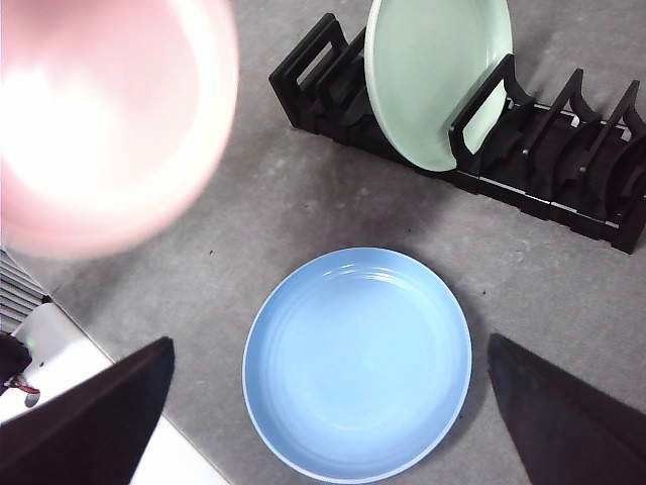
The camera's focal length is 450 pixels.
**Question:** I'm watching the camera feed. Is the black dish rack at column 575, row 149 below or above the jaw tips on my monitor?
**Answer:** above

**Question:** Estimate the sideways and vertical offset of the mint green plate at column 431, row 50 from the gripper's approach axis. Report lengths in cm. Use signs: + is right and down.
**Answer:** [9.3, -8.4]

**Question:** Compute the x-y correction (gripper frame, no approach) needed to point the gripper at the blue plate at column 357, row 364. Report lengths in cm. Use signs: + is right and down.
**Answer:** [2.3, 17.0]

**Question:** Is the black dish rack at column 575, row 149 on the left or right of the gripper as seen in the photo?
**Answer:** right

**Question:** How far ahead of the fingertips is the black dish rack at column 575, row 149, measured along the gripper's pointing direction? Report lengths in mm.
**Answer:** 319

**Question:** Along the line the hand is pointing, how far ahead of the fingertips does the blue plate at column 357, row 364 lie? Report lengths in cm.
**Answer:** 22.5

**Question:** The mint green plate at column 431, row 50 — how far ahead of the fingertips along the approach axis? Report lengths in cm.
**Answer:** 35.6

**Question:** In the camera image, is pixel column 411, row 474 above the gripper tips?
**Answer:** no

